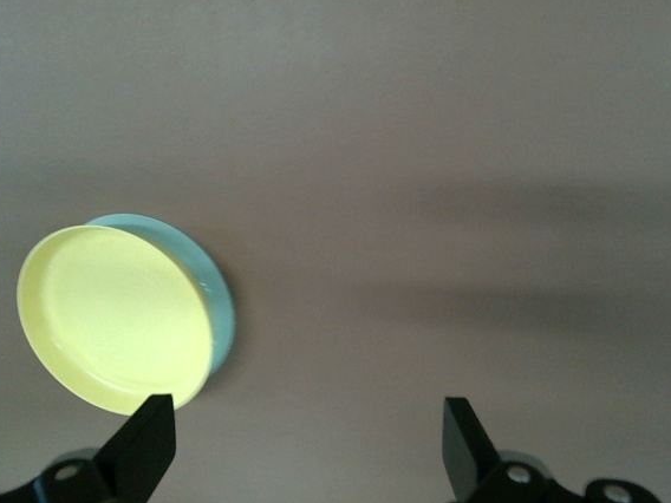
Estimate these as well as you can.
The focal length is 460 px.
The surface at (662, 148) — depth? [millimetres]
315 millimeters
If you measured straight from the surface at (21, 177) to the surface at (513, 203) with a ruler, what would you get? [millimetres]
430 millimeters
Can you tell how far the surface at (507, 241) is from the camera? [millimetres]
359 millimeters
